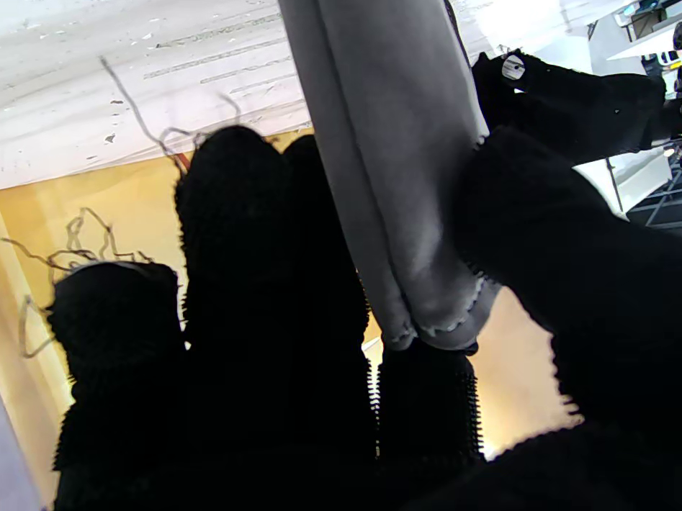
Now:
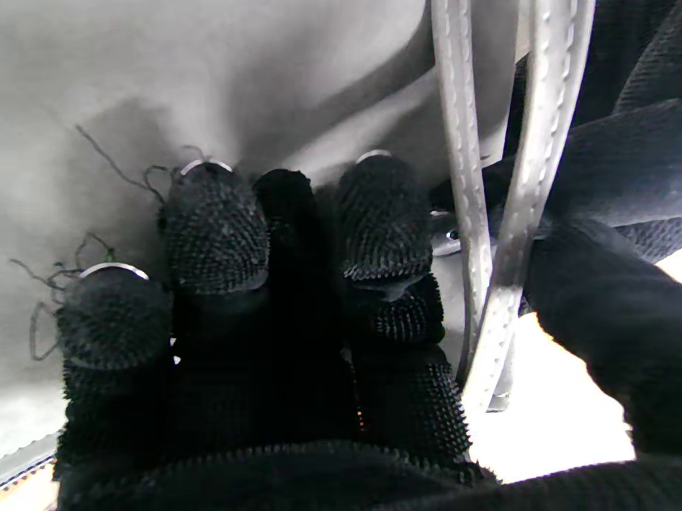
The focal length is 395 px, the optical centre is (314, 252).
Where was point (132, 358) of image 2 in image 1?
on the gripper
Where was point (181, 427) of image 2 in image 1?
on the gripper
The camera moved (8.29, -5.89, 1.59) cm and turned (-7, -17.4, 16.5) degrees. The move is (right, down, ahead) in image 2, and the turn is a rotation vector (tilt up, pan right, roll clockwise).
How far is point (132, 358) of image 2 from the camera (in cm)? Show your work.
Same point in image 1: it moves with the camera, so can't triangulate
Estimated depth ≈ 7.8 cm
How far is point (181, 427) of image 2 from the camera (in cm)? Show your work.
Same point in image 1: it moves with the camera, so can't triangulate
Estimated depth ≈ 7.9 cm
